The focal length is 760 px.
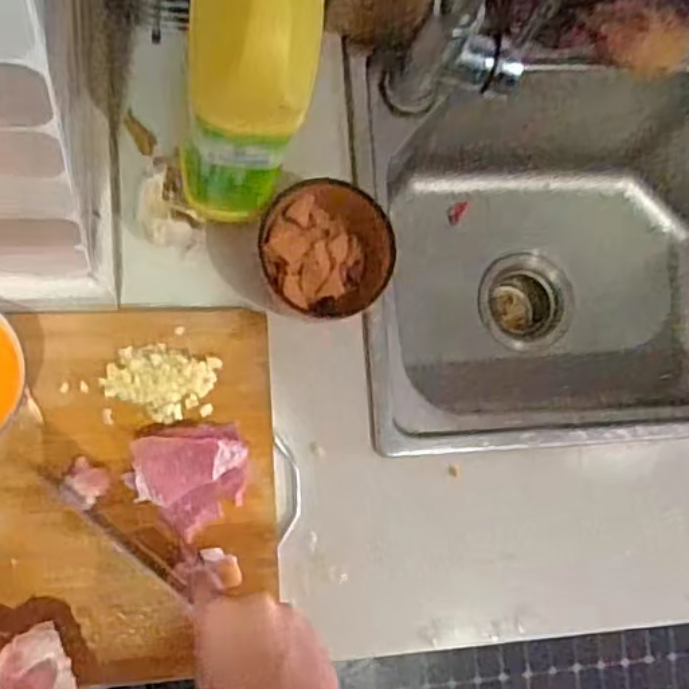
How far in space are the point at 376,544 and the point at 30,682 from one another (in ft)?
0.96

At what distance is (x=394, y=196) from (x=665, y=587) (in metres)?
0.47

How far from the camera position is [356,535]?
0.61 meters

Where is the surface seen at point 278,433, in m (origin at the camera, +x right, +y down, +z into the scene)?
(-0.054, 0.073, 0.602)

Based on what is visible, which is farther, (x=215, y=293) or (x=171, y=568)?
(x=215, y=293)

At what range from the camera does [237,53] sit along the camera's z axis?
43.4 centimetres

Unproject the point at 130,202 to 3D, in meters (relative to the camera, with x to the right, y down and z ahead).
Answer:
(-0.170, -0.106, 0.616)

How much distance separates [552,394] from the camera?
2.894ft

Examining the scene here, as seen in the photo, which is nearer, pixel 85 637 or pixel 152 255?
pixel 85 637

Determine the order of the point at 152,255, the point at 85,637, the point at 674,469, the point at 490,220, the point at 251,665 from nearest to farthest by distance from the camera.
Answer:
the point at 251,665, the point at 85,637, the point at 152,255, the point at 674,469, the point at 490,220

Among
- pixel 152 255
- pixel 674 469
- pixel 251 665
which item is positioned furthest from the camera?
pixel 674 469

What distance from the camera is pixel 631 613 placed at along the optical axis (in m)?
0.66

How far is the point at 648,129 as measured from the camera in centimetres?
90.8

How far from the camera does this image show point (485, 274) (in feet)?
2.91

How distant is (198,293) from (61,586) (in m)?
0.25

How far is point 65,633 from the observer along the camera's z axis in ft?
1.68

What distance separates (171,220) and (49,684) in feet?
1.13

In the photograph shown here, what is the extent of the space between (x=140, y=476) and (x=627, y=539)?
418mm

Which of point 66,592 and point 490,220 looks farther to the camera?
point 490,220

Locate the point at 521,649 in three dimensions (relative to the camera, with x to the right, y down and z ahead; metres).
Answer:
(0.182, 0.316, 0.769)

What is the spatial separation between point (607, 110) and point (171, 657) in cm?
72.2

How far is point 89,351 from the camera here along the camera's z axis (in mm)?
564

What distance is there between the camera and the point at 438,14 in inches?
24.03
